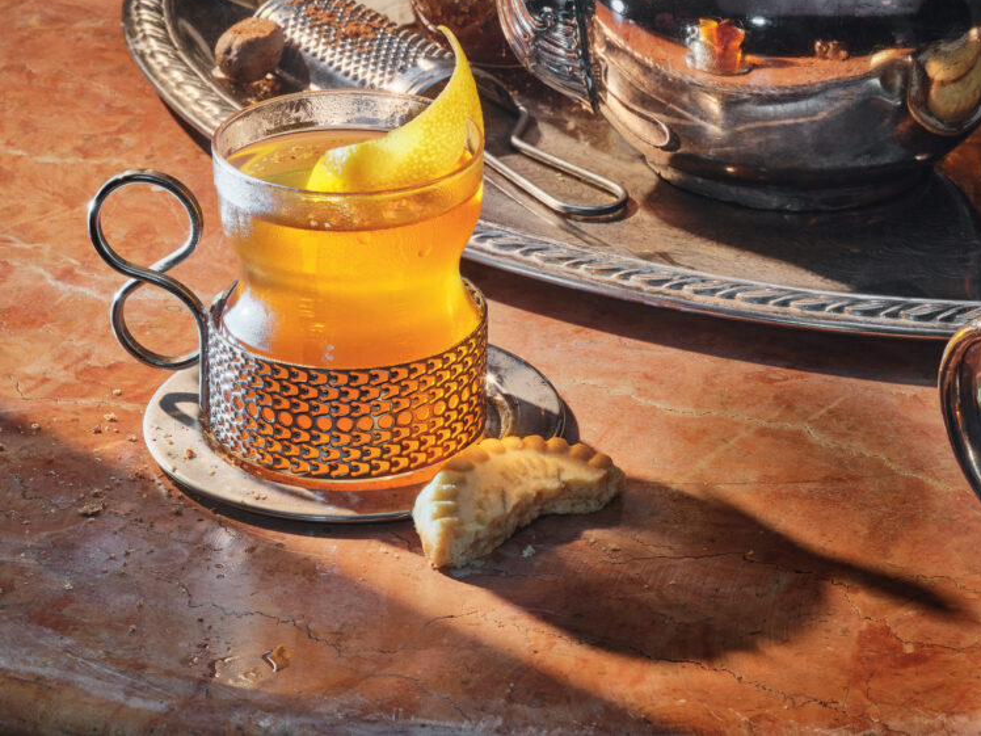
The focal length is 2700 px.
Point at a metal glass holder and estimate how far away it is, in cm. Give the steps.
Location: (314, 404)
Endpoints: (118, 340), (556, 430)
Span in the image = sqrt((556 - 118)**2 + (430 - 340)**2) = 447 px
Actual span ~ 12.2 cm
Distance = focal length * actual span / span in the image = 2700 * 12.2 / 447 = 73.7 cm
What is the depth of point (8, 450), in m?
0.752
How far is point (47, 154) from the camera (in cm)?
94.4
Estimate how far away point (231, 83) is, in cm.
99.1
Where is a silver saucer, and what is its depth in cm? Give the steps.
Location: (302, 504)
Endpoints: (160, 466), (561, 420)
Span in the image = sqrt((561 - 160)**2 + (466 - 420)**2) = 404 px
Actual span ~ 11.2 cm
Distance = focal length * actual span / span in the image = 2700 * 11.2 / 404 = 74.9 cm
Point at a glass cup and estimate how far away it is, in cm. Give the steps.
Location: (331, 301)
Endpoints: (282, 96), (379, 482)
Span in the image = sqrt((379 - 282)**2 + (482 - 96)**2) = 398 px
Actual span ~ 10.8 cm
Distance = focal length * actual span / span in the image = 2700 * 10.8 / 398 = 73.3 cm
